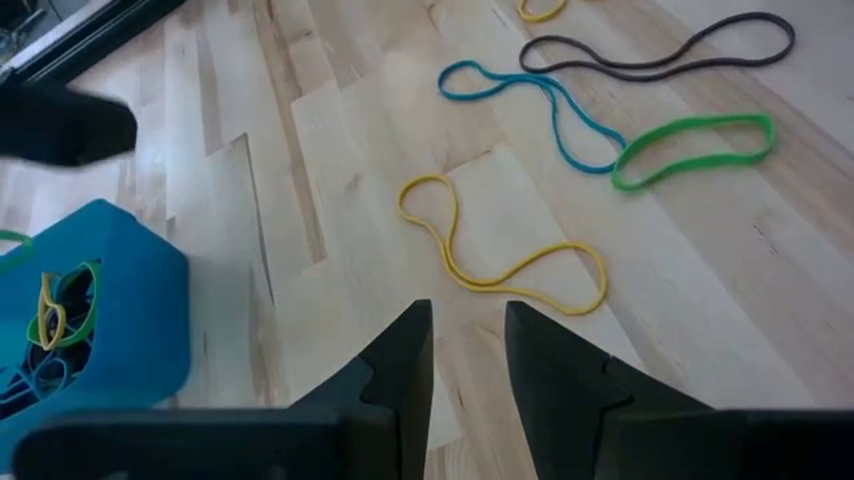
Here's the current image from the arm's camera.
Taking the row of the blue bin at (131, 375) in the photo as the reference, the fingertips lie above it.
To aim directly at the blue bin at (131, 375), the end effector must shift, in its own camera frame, down.
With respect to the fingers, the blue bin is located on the left.
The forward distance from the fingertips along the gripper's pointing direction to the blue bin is 10.1 centimeters.
